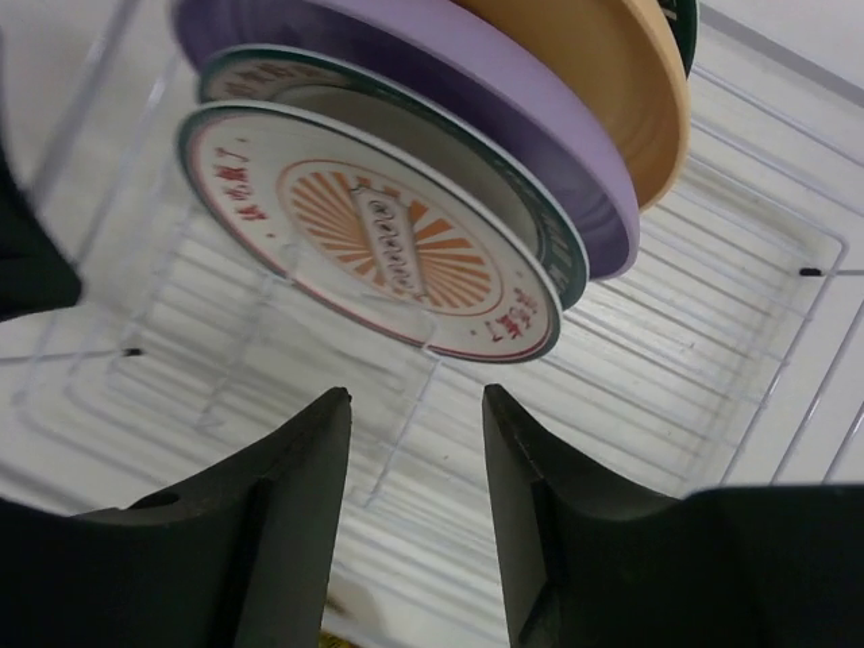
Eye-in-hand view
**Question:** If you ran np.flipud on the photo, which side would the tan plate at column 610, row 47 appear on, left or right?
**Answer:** right

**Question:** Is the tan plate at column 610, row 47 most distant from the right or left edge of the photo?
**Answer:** left

